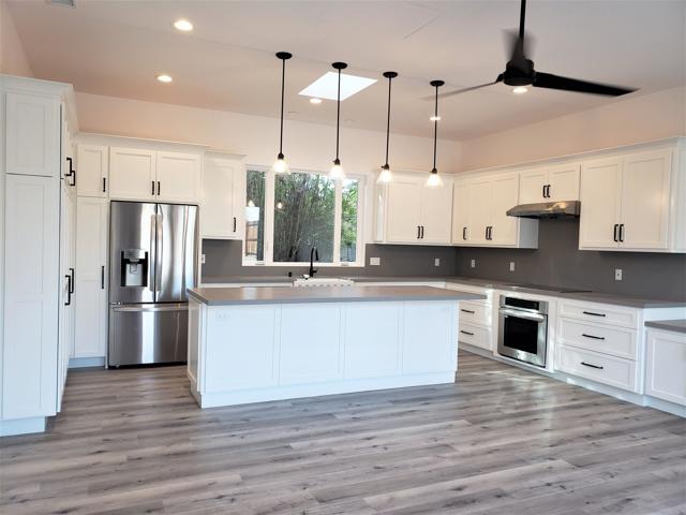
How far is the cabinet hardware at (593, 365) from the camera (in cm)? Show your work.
Edge pixels: (580, 363), (603, 368)
Real size ≈ 23.9 cm
Size in the image = √((603 - 580)² + (368 - 363)²) = 24 px
Focal length ≈ 520 px
Depth = focal length × real size / size in the image = 520 × 23.9 / 24 = 517.8 cm
